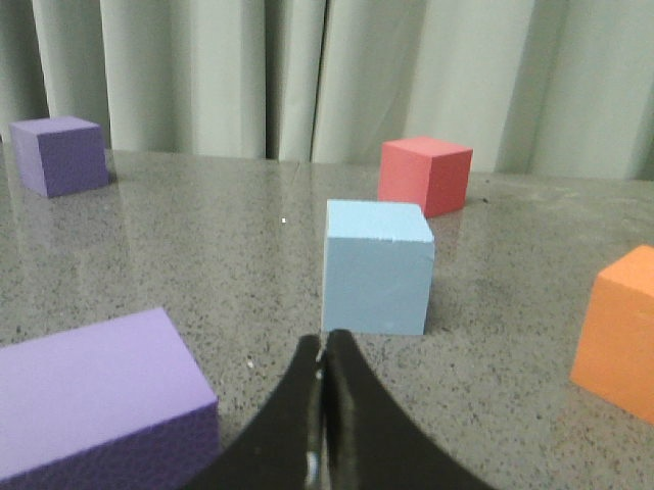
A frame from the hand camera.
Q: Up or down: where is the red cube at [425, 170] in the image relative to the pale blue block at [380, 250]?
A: up
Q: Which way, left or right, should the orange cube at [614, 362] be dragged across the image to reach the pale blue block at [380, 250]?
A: left
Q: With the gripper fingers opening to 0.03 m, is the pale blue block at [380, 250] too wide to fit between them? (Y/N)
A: Y.
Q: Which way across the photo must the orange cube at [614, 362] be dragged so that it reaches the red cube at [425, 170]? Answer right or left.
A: left
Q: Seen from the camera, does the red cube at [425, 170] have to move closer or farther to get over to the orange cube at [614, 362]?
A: closer
